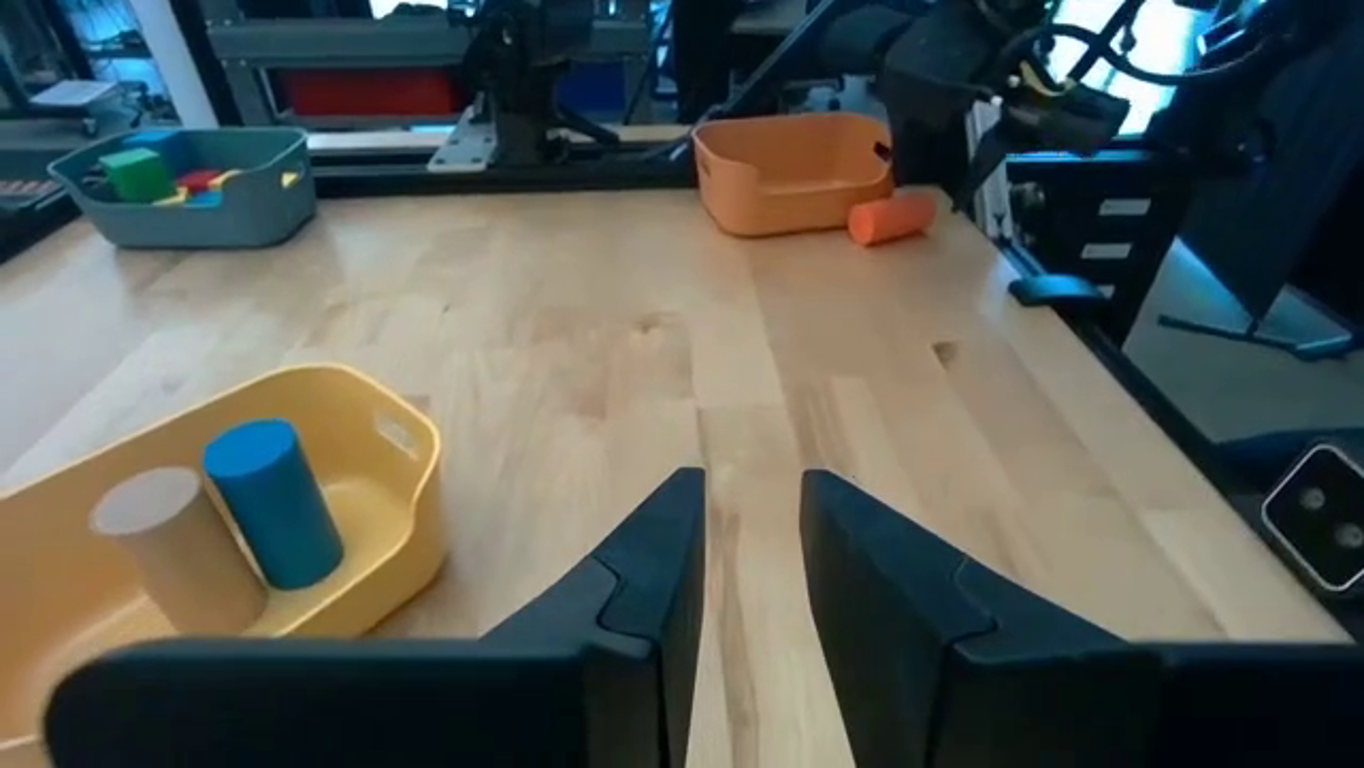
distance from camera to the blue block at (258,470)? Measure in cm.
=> 23.5
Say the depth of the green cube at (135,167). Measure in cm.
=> 48.1
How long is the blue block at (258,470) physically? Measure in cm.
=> 6.5
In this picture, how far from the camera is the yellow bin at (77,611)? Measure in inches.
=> 9.9
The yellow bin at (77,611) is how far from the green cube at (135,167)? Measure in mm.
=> 370
